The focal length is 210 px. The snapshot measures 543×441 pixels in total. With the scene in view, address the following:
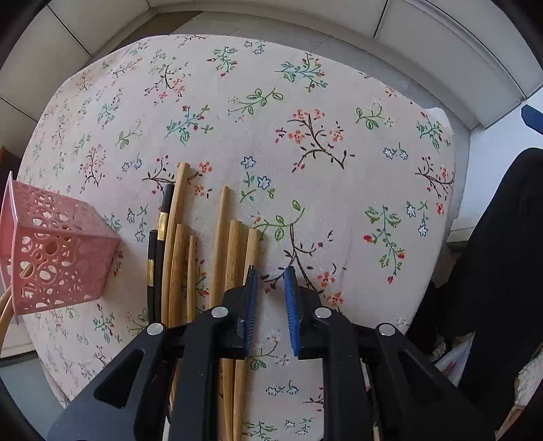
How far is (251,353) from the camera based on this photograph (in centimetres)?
12.7

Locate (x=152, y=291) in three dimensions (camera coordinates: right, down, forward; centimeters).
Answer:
(-8.7, 5.1, 12.9)

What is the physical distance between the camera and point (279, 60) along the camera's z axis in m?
0.157

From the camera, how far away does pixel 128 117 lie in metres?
0.158

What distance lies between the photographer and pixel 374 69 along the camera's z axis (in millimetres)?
449

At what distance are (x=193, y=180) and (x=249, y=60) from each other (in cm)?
13.2

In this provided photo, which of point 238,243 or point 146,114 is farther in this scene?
point 146,114

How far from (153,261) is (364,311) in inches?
6.05

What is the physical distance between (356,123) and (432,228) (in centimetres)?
10.5

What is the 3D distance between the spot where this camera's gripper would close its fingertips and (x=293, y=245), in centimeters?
2.4

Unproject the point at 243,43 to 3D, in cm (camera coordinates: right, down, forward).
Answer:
(-3.0, -19.0, 16.2)

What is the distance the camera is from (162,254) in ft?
0.435

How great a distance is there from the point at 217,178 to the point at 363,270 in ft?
0.396

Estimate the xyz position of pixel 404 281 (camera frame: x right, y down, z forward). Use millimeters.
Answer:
(98, 44, 128)

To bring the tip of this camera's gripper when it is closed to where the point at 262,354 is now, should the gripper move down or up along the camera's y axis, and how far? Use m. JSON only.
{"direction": "down", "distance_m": 0.058}

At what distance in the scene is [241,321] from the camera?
0.075 metres

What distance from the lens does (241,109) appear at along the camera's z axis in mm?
150

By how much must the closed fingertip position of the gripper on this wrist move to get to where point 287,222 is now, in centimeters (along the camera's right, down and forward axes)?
(1.1, -3.4, 0.7)

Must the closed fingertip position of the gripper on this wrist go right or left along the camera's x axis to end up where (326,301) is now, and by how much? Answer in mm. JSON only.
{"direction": "right", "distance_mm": 37}

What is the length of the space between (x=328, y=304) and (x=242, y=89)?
182 millimetres

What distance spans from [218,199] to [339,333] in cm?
11.3

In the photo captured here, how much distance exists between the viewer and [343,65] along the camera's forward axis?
153 millimetres

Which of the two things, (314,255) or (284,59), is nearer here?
(314,255)

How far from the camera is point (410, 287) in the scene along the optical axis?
0.127m
